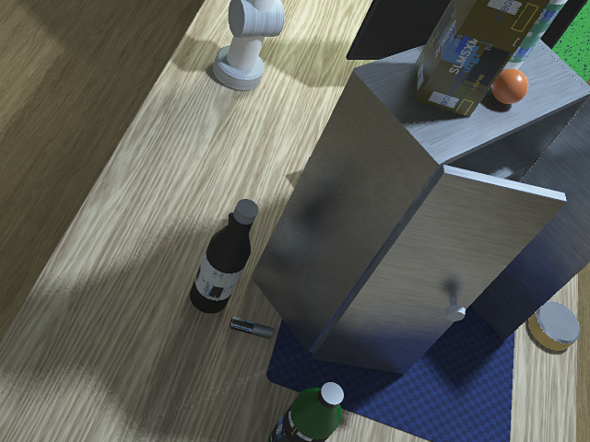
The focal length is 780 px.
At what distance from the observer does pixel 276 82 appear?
155.4cm

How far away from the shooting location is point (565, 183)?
1.127m

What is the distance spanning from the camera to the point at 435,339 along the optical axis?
1.143 m

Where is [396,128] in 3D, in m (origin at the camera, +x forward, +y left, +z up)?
(0.891, -0.116, 0.105)

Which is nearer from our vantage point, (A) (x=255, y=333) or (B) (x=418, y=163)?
(B) (x=418, y=163)

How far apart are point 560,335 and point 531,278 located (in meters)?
0.167

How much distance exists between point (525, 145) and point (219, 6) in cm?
77.5

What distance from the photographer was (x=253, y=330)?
1181 mm

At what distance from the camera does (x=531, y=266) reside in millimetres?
1230

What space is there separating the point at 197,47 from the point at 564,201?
88.0 centimetres

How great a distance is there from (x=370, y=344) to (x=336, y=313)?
85 mm

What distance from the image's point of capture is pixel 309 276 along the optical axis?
1129 millimetres

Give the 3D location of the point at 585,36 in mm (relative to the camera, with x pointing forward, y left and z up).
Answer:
(1803, -668, 424)

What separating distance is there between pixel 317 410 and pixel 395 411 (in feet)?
0.804

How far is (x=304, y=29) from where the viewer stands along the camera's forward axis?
168.4cm

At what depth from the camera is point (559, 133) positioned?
1105 mm

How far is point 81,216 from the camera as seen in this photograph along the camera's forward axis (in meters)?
1.225

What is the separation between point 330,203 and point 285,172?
0.395 metres

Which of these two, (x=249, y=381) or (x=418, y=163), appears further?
(x=249, y=381)

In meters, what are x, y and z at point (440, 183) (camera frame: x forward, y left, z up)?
(0.871, -0.161, 0.041)
